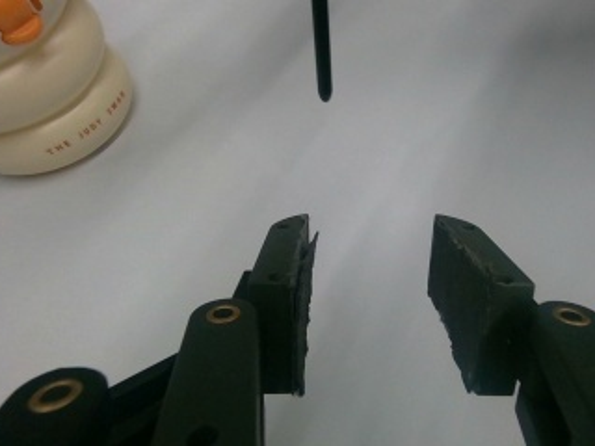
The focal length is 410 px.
How far does the camera sit from the spot at (489, 114)?
a. 11.2 centimeters
b. 23.4 centimeters
b
What is the distance between the camera and the spot at (361, 196)?
a. 13.5 centimeters
b. 21.6 centimeters
c. 8.5 centimeters
d. 34.3 centimeters
b
Farther one, the spot at (333, 99) or the spot at (290, 313)?
a. the spot at (333, 99)
b. the spot at (290, 313)
a
So how far away from us is the spot at (489, 313) in this picture?
a. 7.1 centimeters
b. 11.0 centimeters
a
Give the depth of the spot at (205, 264) relative to the camera.
a. 20.6 centimeters
b. 44.7 centimeters
c. 97.2 centimeters
d. 9.5 centimeters
a
How far from the camera would you say the spot at (510, 329) is?
a. 7.1 centimeters
b. 3.6 centimeters
a
What's the 3D distance the spot at (205, 264) to the spot at (489, 114)?
a. 75.3 centimeters
b. 9.2 centimeters
c. 18.5 centimeters
d. 37.4 centimeters
c
